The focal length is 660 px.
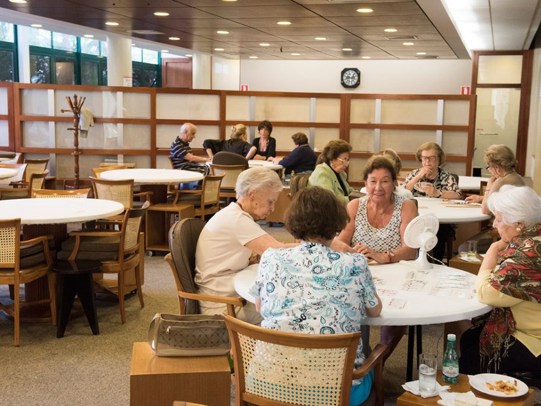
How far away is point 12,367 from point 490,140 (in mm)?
15673

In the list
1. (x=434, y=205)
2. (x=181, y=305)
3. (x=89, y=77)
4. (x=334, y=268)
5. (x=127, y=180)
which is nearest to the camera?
(x=334, y=268)

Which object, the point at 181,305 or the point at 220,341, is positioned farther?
the point at 181,305

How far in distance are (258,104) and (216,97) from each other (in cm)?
74

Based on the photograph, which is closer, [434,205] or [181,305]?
[181,305]

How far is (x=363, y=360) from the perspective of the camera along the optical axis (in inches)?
104

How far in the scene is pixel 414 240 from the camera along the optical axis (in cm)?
351

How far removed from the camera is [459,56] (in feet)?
49.7

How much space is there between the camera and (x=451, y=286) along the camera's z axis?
3.16m

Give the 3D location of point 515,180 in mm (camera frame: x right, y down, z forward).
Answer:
(2024, -186, 5435)

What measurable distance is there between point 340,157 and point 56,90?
693cm

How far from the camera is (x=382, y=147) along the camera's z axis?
36.8ft

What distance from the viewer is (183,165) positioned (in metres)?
9.43

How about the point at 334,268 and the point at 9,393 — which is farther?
the point at 9,393

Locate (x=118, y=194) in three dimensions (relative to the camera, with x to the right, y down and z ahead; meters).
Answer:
(-1.53, -0.09, 6.71)

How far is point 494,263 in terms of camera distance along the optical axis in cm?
303

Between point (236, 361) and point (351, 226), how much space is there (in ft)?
6.21

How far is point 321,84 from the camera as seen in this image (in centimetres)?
1820

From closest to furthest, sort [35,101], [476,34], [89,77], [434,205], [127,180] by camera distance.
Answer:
[434,205] < [127,180] < [35,101] < [476,34] < [89,77]

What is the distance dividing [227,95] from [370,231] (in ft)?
25.7

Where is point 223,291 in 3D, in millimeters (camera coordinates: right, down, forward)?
(-243, 459, 3441)

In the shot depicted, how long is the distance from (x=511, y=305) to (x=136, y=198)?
6.97 metres

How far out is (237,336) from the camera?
2373mm
